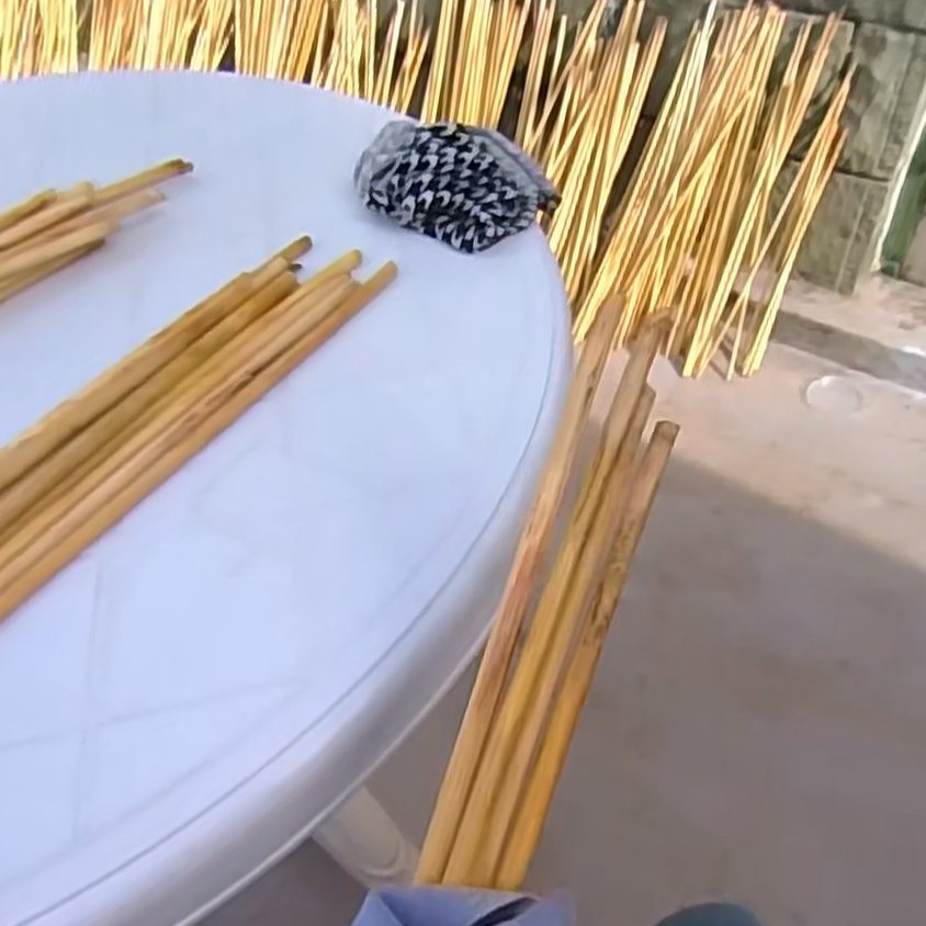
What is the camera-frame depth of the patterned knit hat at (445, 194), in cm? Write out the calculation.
Edges: (373, 139), (552, 213)
True span parallel to the image plane: about 15.2 cm
Span in the image = sqrt((552 - 373)^2 + (213 - 139)^2) = 194 px
Focal length: about 830 px
Depth = focal length * true span / span in the image = 830 * 15.2 / 194 = 65.0 cm
